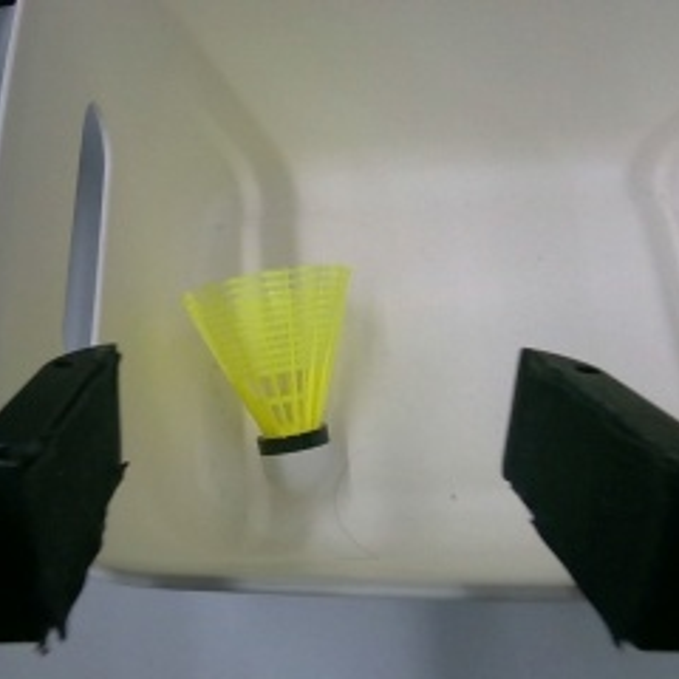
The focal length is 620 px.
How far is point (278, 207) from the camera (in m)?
0.28
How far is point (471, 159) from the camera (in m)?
0.27
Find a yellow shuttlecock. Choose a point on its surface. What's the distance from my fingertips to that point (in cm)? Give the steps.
Where the fingertips would meet: at (302, 375), depth ≈ 11.2 cm
Yellow shuttlecock: at (278, 357), depth ≈ 21.3 cm
Ahead = object depth − fingertip depth = 21.3 − 11.2 = 10.1 cm
Right of the fingertips ≈ 0.0 cm
Down from the fingertips ≈ 0.0 cm
Distance = √(ahead² + right² + down²) = √(10.1² + 0.0² + 0.0²) = 10.1 cm
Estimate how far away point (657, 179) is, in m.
0.27
